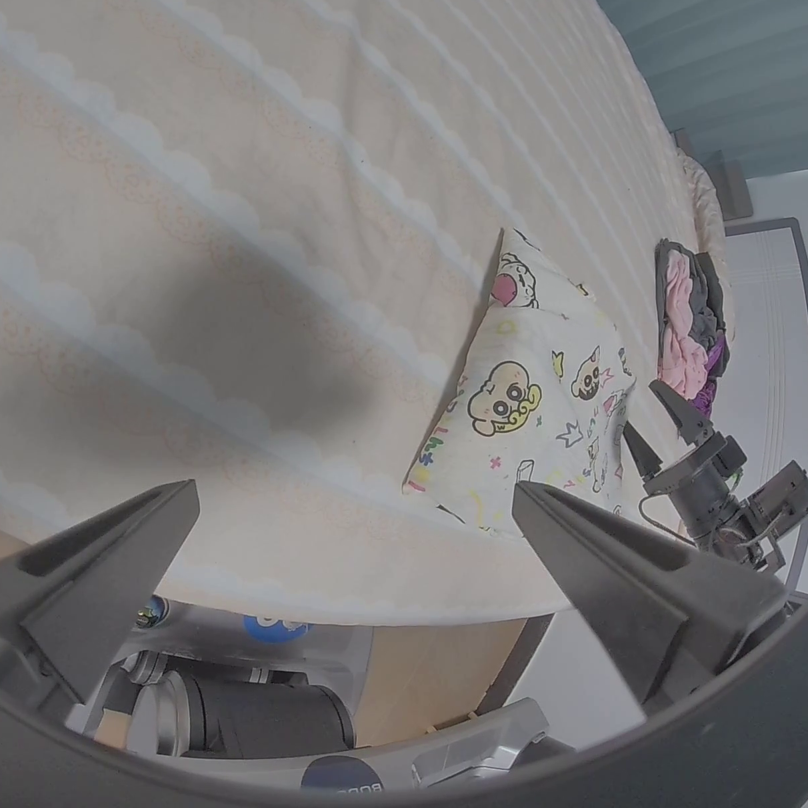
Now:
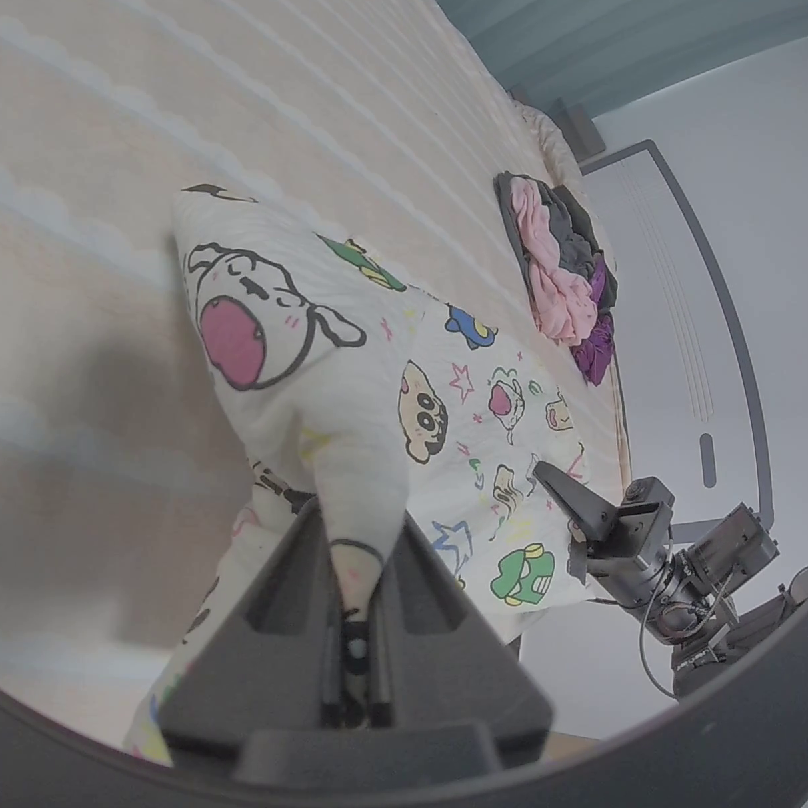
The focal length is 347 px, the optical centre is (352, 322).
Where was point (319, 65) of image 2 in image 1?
[573, 157]
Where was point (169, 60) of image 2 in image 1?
[513, 162]
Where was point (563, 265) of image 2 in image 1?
[691, 334]
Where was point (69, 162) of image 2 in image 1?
[483, 243]
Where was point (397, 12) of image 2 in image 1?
[605, 73]
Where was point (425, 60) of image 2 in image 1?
[623, 127]
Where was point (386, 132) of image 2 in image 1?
[602, 215]
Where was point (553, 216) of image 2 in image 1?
[694, 289]
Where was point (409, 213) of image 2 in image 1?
[607, 284]
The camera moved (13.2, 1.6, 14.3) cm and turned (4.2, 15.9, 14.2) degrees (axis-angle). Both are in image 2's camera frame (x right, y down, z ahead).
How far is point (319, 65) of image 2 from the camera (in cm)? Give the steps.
Match in image 1: (573, 157)
Lens distortion: too large to triangulate
Depth by eye: about 26.2 cm
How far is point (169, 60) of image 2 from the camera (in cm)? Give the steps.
Match in image 1: (513, 162)
Lens distortion: too large to triangulate
Depth by eye: about 15.8 cm
